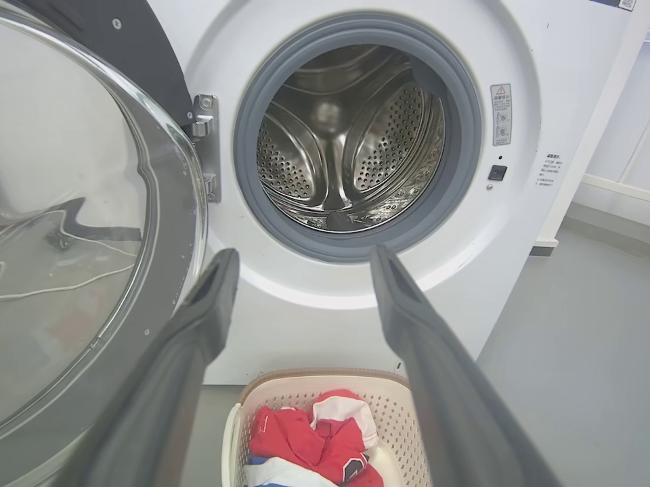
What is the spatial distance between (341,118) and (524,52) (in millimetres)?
462

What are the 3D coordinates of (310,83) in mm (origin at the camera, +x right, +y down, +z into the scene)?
(-33, -352, 720)

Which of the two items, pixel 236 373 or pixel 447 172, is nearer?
pixel 447 172

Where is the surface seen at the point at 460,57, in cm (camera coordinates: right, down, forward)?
(16.7, -23.0, 40.4)

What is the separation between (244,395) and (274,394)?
0.06 m

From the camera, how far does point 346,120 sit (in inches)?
31.69

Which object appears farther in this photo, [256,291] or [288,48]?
[256,291]

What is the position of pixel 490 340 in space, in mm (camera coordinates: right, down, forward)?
(430, 254, 877)

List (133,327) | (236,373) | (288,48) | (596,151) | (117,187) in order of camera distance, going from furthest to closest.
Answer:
(596,151), (236,373), (288,48), (133,327), (117,187)

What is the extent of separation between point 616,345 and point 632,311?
0.772 ft

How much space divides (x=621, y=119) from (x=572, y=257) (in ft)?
2.42

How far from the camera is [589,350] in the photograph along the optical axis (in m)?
0.88

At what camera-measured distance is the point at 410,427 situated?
1.793ft

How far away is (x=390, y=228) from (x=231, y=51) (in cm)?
34.0

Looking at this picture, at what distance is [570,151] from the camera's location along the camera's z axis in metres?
0.46

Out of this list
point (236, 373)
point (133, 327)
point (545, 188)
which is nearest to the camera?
point (133, 327)

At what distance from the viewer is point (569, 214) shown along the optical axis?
1.61m

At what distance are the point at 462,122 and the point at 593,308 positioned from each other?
0.97 m

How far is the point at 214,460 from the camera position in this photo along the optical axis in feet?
1.78

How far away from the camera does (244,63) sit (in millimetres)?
392

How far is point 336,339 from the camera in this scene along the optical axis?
601 millimetres

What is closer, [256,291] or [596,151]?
[256,291]

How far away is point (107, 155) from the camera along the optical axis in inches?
10.07
